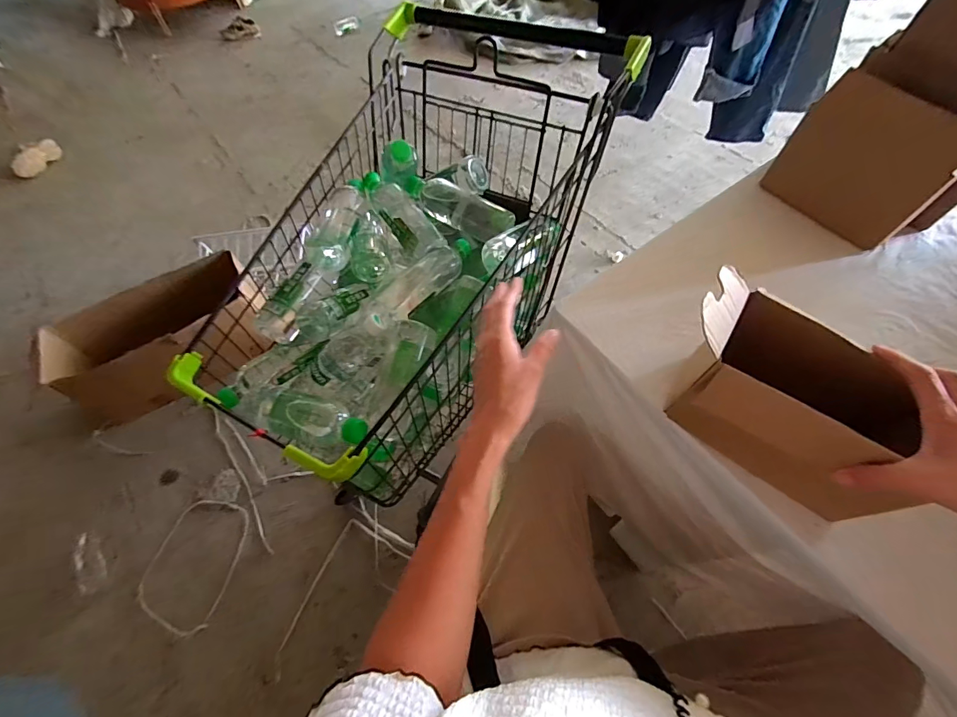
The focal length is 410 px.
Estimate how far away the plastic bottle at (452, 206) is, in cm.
72.8
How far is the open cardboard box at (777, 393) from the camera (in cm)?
41.9
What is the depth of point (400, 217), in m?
0.72
